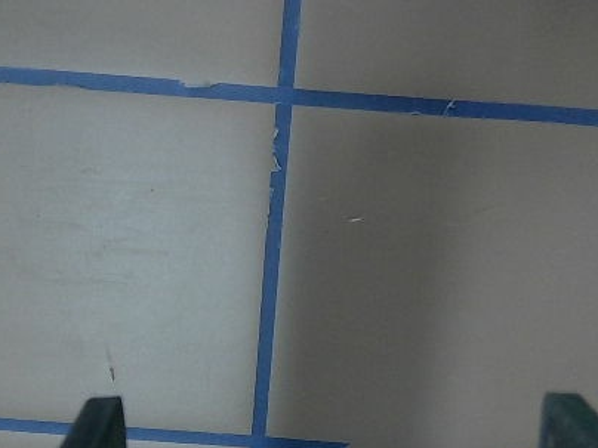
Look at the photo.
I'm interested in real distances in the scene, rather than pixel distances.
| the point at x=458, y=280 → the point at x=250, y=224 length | 13.8cm |
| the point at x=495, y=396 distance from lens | 46.9cm |
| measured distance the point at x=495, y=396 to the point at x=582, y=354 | 6.4cm |
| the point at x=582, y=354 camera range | 46.2cm |
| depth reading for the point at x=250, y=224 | 43.7cm |
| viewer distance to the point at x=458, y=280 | 44.8cm |
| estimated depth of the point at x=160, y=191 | 43.1cm |
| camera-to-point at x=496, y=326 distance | 45.6cm |
